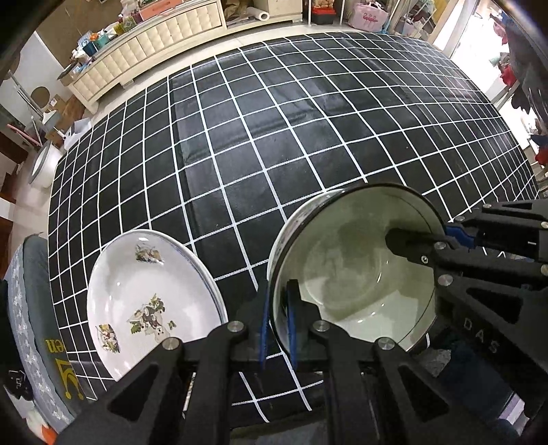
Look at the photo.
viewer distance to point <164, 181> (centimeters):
23
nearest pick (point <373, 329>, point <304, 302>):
point <304, 302>
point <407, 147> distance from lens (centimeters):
23
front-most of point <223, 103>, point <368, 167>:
point <368, 167>
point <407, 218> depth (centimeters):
10
